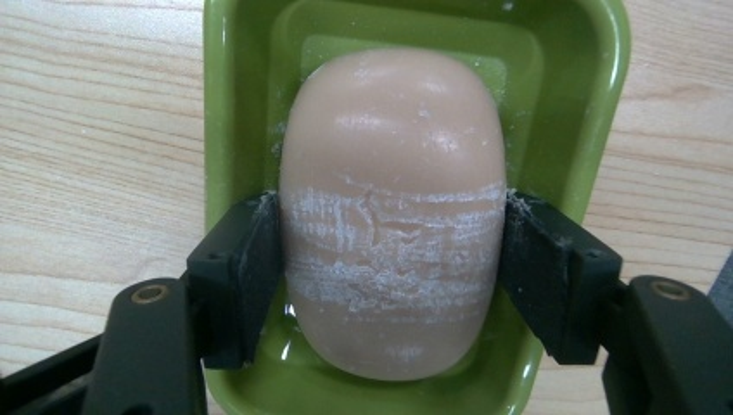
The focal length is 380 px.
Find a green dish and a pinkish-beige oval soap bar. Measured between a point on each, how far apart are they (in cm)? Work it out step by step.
Green dish: at (545, 47), depth ≈ 9.5 cm
Pinkish-beige oval soap bar: at (393, 165), depth ≈ 7.1 cm
Offset across the image ≈ 5.2 cm
Depth offset = 9.5 − 7.1 = 2.4 cm
Distance = √(offset across the image² + depth offset²) = √(5.2² + 2.4²) = 5.7 cm
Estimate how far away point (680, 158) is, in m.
0.124
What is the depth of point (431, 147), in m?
0.071
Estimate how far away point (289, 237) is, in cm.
8.2
